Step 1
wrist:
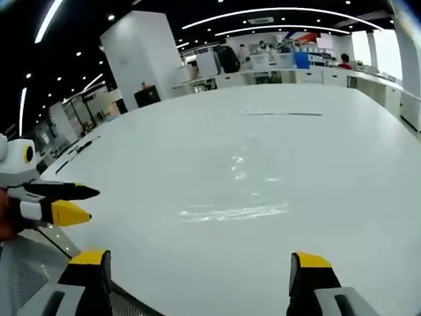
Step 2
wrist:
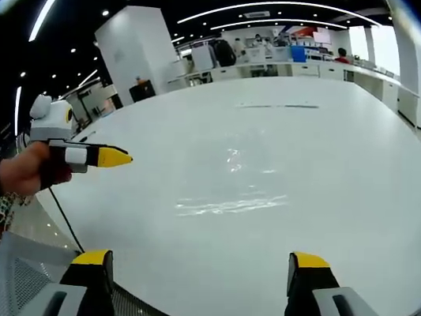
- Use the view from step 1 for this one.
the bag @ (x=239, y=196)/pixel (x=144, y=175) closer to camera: the bag @ (x=239, y=196)
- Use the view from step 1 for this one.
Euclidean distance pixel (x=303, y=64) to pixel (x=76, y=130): 639.8 cm
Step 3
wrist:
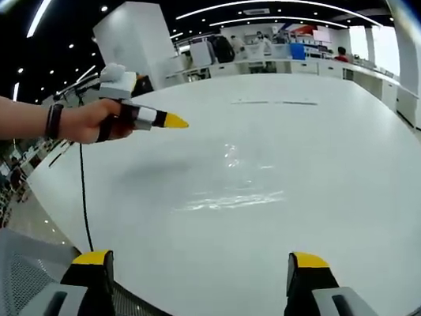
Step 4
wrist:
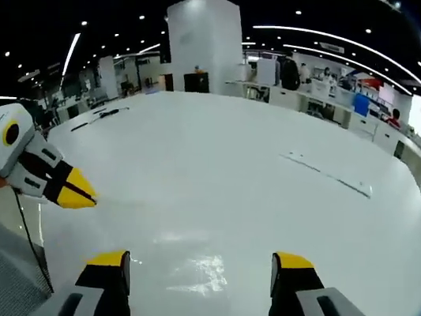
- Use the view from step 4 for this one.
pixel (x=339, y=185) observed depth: 31.9 cm
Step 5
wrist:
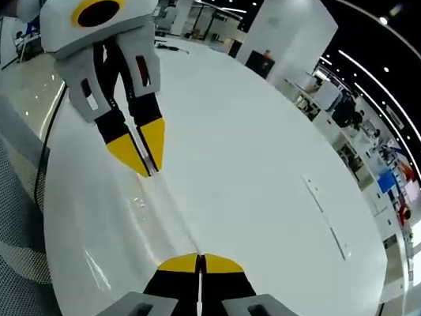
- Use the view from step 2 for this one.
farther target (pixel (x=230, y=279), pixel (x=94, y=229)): pixel (x=94, y=229)
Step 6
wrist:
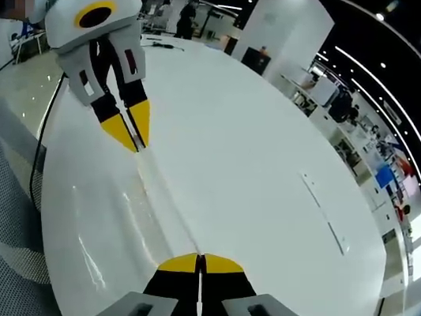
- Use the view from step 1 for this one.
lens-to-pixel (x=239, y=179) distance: 29.6 cm
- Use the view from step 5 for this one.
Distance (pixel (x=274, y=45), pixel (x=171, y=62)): 223.6 cm
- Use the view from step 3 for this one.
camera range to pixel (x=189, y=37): 438.6 cm
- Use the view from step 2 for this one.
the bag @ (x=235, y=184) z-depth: 26.9 cm
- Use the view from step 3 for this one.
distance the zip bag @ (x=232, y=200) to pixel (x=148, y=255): 13.9 cm
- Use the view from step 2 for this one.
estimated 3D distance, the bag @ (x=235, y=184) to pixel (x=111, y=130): 83.6 cm
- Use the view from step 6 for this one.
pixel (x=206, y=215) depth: 24.8 cm
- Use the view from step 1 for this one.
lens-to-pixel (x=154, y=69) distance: 229.2 cm
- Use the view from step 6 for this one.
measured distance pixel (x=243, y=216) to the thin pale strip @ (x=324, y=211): 29.4 cm
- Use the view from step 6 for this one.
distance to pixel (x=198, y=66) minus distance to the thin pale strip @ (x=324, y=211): 38.1 cm
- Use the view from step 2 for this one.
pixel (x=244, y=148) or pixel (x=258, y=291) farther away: pixel (x=244, y=148)
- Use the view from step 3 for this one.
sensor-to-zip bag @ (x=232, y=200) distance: 23.1 cm
